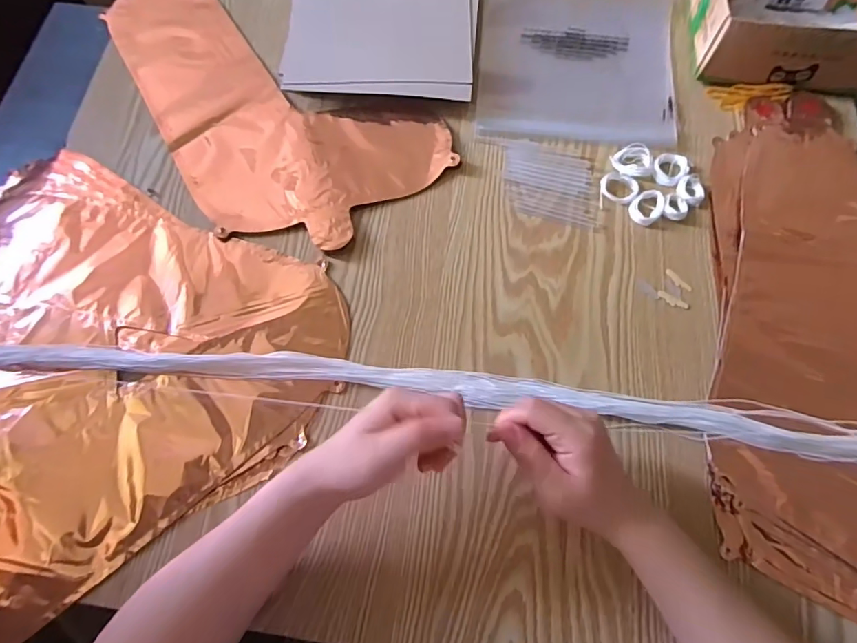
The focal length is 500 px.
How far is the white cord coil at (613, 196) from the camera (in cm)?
47.4
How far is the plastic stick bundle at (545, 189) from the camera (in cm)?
47.9
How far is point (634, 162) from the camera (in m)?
0.477
